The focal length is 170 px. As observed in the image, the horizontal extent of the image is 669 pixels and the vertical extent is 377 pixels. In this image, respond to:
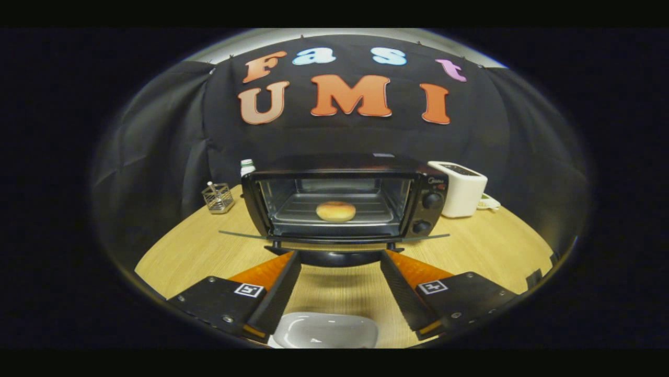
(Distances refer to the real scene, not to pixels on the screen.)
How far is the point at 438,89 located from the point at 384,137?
42.2 centimetres

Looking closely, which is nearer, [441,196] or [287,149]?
[441,196]

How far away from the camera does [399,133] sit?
0.689m

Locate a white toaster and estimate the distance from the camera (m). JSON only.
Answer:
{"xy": [462, 188], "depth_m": 0.374}

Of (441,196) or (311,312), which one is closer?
(311,312)

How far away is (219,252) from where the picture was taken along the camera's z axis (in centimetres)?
30.0

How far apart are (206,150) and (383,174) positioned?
1.023 metres

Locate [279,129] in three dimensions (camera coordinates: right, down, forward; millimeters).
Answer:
(-278, -356, 711)

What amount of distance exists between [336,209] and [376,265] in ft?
0.466

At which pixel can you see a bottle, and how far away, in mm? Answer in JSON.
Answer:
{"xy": [247, 167], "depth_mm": 432}

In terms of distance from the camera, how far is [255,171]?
266mm

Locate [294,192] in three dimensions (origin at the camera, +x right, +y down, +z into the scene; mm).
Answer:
(-120, -8, 448)

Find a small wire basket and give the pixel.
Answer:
[218,198]

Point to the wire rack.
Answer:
[373, 212]

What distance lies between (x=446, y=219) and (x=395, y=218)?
0.755 ft

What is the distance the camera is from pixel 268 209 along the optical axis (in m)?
0.300

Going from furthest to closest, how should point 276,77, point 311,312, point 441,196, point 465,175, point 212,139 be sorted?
point 212,139
point 276,77
point 465,175
point 441,196
point 311,312

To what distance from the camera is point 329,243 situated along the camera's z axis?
1.045 feet

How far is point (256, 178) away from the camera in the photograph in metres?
0.255

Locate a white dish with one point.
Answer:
(326, 331)

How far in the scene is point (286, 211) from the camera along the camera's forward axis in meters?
0.345

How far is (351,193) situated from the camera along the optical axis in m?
0.453

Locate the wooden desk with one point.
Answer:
(491, 246)
